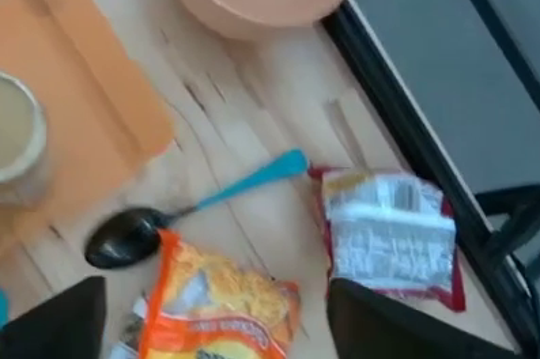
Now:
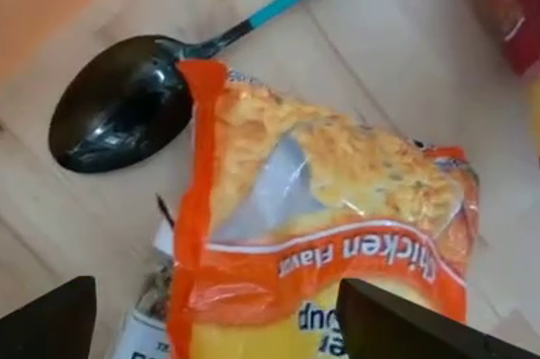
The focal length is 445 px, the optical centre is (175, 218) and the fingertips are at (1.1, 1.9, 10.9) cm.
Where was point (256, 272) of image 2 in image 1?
[180, 328]
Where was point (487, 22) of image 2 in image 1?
[317, 223]
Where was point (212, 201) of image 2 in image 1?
[164, 294]
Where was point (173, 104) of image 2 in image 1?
[151, 241]
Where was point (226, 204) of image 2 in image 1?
[170, 296]
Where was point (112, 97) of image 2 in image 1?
[120, 232]
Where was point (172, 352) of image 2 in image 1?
out of view
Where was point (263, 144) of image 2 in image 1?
[190, 272]
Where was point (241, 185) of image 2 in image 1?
[178, 288]
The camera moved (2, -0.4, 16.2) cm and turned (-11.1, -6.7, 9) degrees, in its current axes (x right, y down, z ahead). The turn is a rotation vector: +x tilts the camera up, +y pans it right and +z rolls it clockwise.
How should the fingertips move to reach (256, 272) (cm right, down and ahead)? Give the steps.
Match in image 1: (180, 328)
Lens distortion: small
Without the rotation = (180, 328) rotated by (11.1, 6.7, -9) degrees = (242, 234)
Shift in y = 234 - 272 = -38 px
Pixels from centre = 234 - 218 = 16 px
Depth = (focal length * move down - pixels from centre * move ahead) / shift = (445 * (-0.4) - 16 * 16.2) / (-38) = (-178 - 259.2) / (-38) = -437.2 / (-38) = 11.5 cm
Right of the camera = (x - centre x) * depth / focal length = (256 - 175) * 11.5 / 445 = 2.1 cm
Down from the camera = (y - centre y) * depth / focal length = (272 - 218) * 11.5 / 445 = 1.4 cm
Offset = (right, down, depth) - fingertips = (2.1, 1.4, 11.5) - (1.1, 1.9, 10.9) = (1.0, -0.5, 0.6) cm
Would closing now pinch that exact spot? maybe
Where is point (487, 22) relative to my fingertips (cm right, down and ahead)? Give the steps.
Match in image 1: (317, 223)
Lens distortion: small
Without the rotation = (317, 223) rotated by (11.1, 6.7, -9) degrees = (373, 106)
Shift in x = 373 - 487 = -114 px
Pixels from centre = 373 - 175 = 198 px
Depth = (focal length * move right - pixels from centre * move ahead) / shift = (445 * 2 - 198 * 16.2) / (-114) = (890 - 3207.6) / (-114) = -2317.6 / (-114) = 20.3 cm
Right of the camera ≈ 14.4 cm
Down from the camera ≈ -9.1 cm
Offset = (right, down, depth) - fingertips = (14.4, -9.1, 20.3) - (1.1, 1.9, 10.9) = (13.3, -11.0, 9.4) cm
Would closing now pinch that exact spot? no
